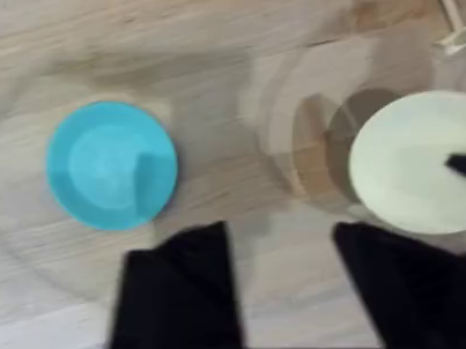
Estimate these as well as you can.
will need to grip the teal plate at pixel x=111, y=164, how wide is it 117 mm
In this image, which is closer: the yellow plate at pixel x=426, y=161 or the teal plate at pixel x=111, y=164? the yellow plate
